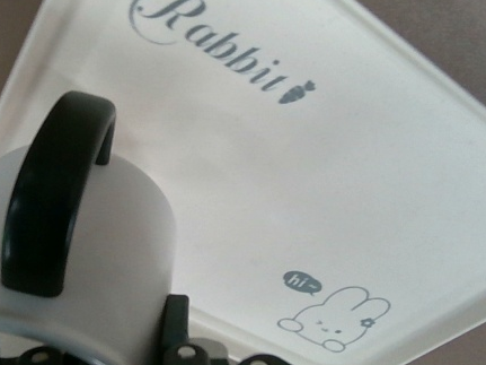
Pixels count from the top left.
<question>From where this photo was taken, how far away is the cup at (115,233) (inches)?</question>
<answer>5.4 in</answer>
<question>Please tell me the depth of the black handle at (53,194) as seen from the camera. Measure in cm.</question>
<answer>10.5 cm</answer>
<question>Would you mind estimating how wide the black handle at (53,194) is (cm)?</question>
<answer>1.6 cm</answer>
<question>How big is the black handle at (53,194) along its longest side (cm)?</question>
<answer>5.7 cm</answer>
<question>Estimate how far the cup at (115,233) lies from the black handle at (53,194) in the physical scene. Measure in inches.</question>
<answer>1.4 in</answer>
